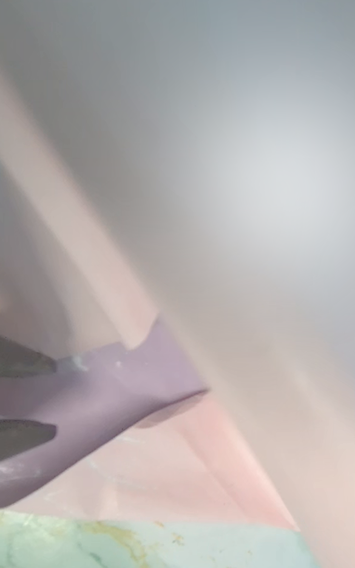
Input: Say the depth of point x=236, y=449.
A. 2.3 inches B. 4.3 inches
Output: B
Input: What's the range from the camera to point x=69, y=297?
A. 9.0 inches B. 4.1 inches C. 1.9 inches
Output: B
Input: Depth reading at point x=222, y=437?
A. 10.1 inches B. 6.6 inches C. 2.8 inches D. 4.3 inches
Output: D
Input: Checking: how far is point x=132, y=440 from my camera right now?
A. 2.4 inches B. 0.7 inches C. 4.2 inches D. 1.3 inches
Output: C
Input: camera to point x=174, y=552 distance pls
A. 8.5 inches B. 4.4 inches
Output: B
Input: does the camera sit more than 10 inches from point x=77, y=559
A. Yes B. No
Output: B
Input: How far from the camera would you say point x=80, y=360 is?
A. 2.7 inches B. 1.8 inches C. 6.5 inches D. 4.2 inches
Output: D
